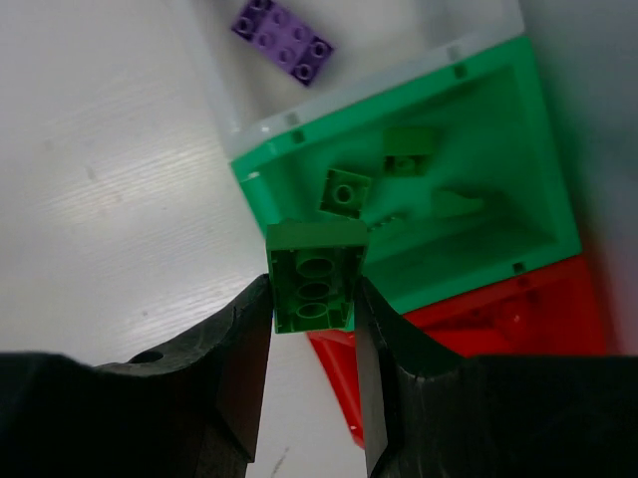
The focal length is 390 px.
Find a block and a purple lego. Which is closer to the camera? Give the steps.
Block: at (315, 258), depth: about 13.4 cm
Purple lego: at (275, 32), depth: about 24.8 cm
Depths: 13.4 < 24.8
Answer: block
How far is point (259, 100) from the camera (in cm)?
27.8
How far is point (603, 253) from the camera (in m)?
0.287
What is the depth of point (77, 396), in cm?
4.0
